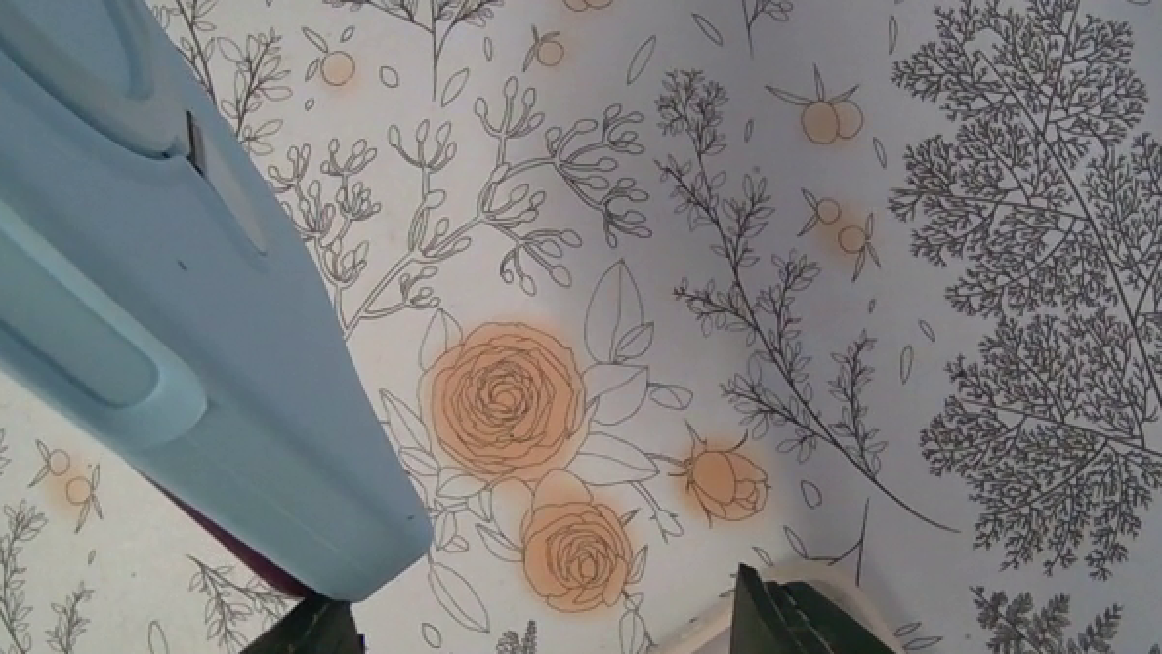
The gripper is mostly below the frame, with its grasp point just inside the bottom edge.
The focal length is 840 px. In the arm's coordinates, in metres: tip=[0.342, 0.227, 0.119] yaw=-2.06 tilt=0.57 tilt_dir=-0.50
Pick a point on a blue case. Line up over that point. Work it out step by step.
Blue case: at (30, 196)
Spot straight below the gripper: (569, 536)
Error right in the image ≈ -0.035 m
Error up in the image ≈ 0.038 m
Image right, in the arm's axes = (cos(yaw), sin(yaw)) = (cos(-2.06), sin(-2.06)) = (-0.470, -0.883)
Image up, in the arm's axes = (-sin(yaw), cos(yaw)) = (0.883, -0.470)
Move = error right * image right + error up * image up = -0.035 * (-0.470, -0.883) + 0.038 * (0.883, -0.470) = (0.050, 0.013) m
Goal = tip + move = (0.342, 0.227) + (0.050, 0.013) = (0.392, 0.240) m
Length of the move = sqrt(0.050^2 + 0.013^2) = 0.052 m
Lined up before moving (within 0.02 m)? 0.052 >= 0.02, so no
